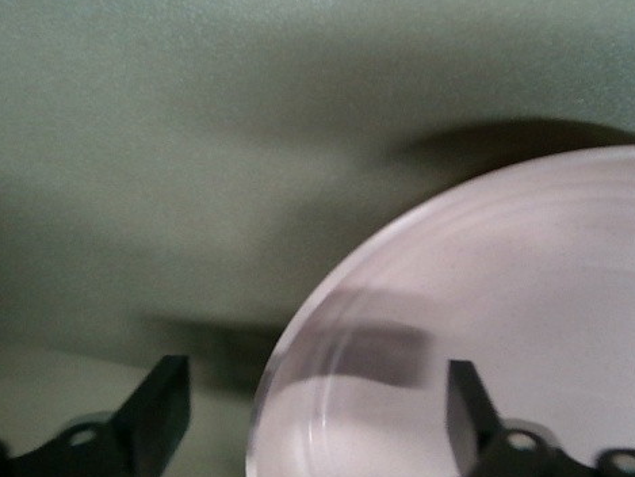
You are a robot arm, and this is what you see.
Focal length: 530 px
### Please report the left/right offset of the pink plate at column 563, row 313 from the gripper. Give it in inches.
Right by 2.9 inches.

